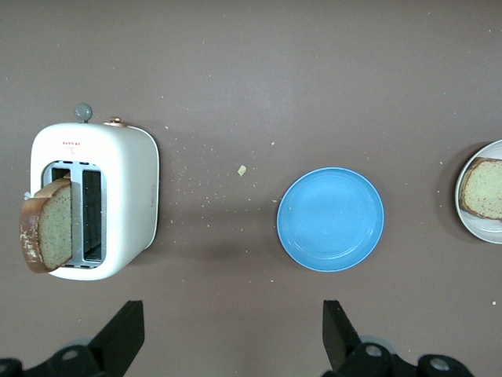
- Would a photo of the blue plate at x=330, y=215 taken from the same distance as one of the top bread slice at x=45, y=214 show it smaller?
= no
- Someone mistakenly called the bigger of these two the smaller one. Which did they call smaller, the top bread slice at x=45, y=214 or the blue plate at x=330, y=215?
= the blue plate
